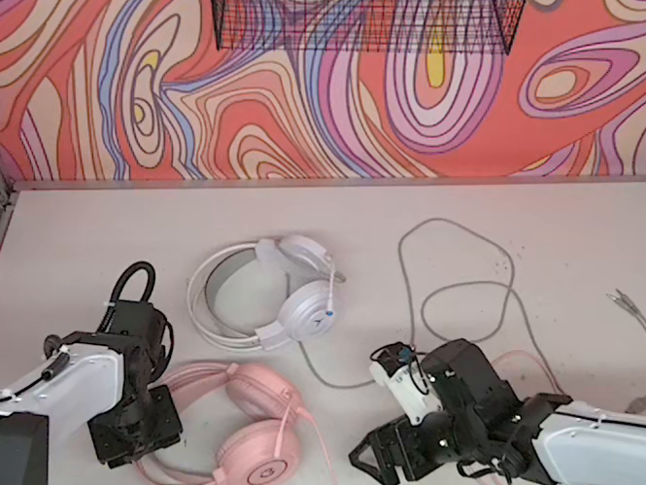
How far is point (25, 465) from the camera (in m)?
0.470
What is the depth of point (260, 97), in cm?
115.8
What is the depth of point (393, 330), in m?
1.048
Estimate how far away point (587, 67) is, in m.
1.135
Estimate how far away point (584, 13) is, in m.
1.061
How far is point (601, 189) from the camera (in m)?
1.284
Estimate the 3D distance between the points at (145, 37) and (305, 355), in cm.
53.2
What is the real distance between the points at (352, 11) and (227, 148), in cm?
32.6
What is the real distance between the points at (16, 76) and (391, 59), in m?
0.586
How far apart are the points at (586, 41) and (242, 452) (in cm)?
79.6
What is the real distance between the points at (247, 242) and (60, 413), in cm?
56.0
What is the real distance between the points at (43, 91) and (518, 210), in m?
0.820
